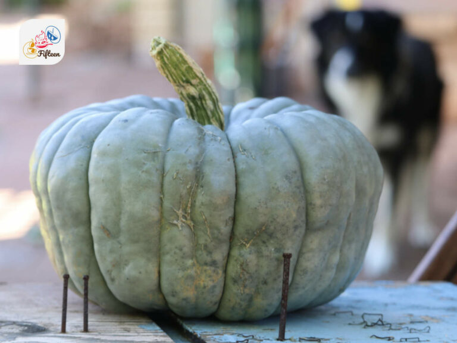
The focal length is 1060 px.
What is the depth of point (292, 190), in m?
1.00
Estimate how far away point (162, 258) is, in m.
1.00
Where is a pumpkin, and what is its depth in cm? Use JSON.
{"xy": [203, 199], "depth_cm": 99.4}
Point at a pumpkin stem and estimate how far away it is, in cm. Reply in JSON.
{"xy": [187, 82], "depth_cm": 107.3}
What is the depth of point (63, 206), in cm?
101.3
